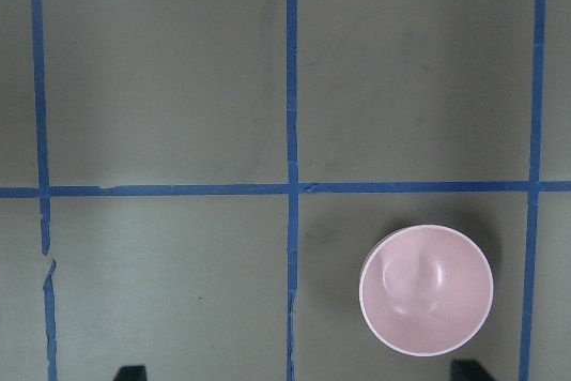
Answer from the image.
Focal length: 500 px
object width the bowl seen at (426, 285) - 0.118 m
